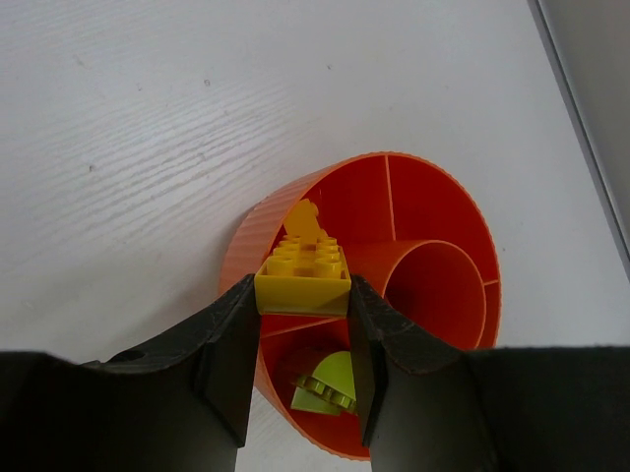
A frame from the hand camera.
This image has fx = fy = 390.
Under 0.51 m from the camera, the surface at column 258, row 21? Yes.
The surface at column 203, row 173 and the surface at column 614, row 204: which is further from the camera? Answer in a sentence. Between the surface at column 203, row 173 and the surface at column 614, row 204, the greater distance from the camera belongs to the surface at column 614, row 204.
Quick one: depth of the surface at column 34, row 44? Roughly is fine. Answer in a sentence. From where the picture was taken, the surface at column 34, row 44 is about 0.20 m away.
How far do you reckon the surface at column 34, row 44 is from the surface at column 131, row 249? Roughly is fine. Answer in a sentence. The estimated distance from the surface at column 131, row 249 to the surface at column 34, row 44 is 0.12 m.
